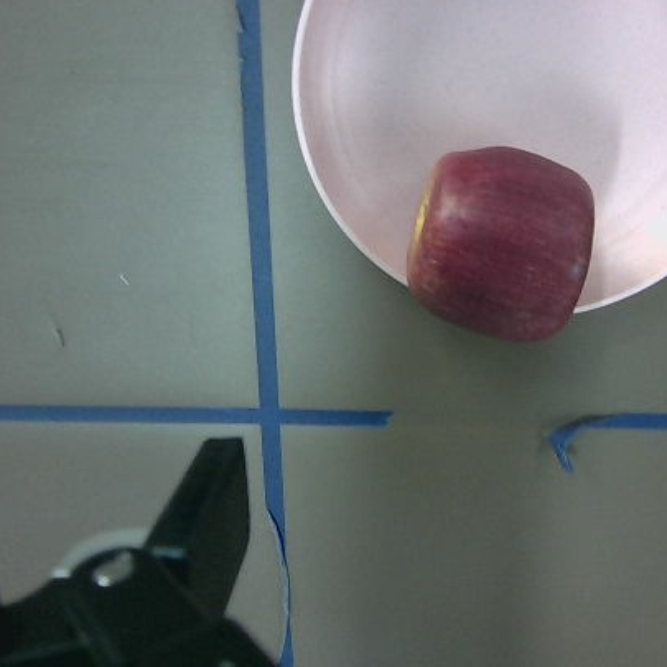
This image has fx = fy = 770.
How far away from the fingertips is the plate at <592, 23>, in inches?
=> 8.7 in
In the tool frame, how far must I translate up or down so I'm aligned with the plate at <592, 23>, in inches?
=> 4.1 in up
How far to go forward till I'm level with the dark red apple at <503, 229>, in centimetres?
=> 12.6 cm
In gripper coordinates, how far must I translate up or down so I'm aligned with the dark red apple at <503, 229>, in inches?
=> 1.1 in up
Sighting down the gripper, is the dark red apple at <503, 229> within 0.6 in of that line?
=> No
